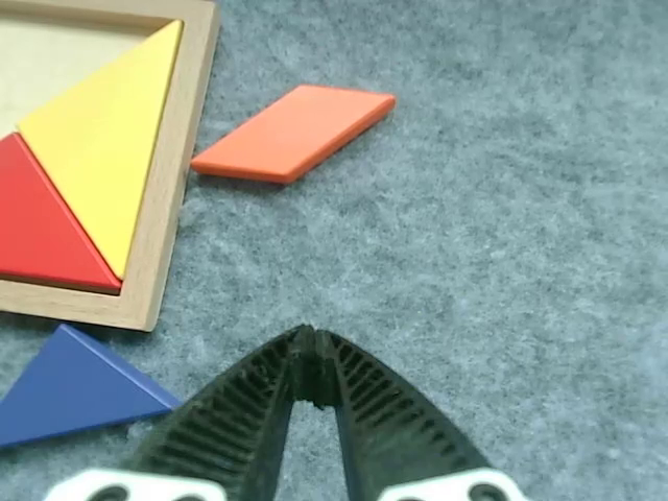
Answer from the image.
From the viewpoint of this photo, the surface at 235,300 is 160 mm away.
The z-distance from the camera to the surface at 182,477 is 74 mm.
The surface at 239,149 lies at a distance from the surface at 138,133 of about 35 mm.
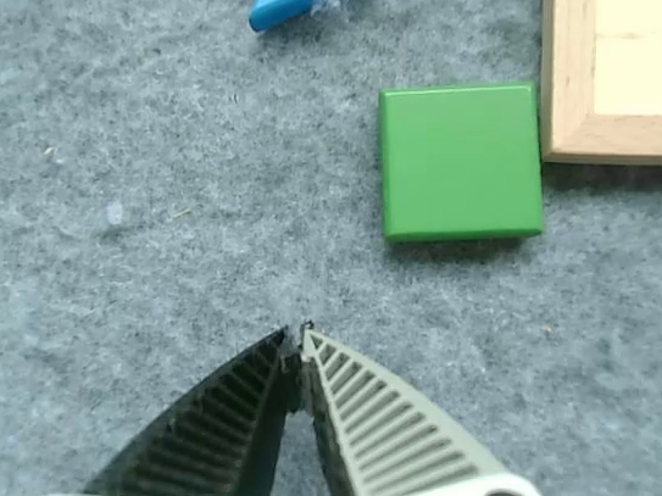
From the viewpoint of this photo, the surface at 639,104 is 130 mm away.
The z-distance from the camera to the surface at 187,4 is 143 mm.
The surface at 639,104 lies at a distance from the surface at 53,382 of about 157 mm.
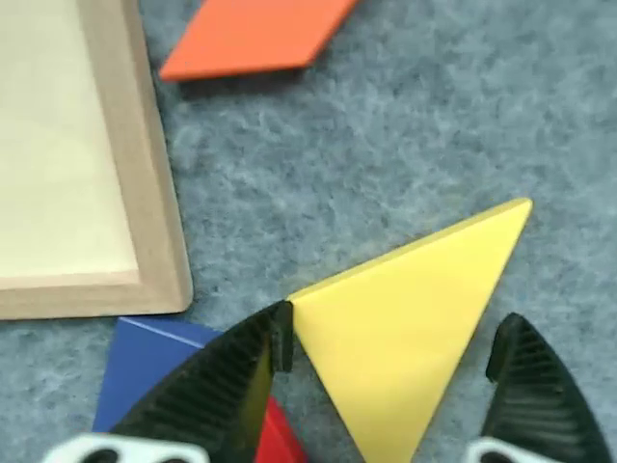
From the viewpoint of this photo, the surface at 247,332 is 105 mm away.
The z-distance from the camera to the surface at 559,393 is 85 mm.
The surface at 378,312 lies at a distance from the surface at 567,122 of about 65 mm.
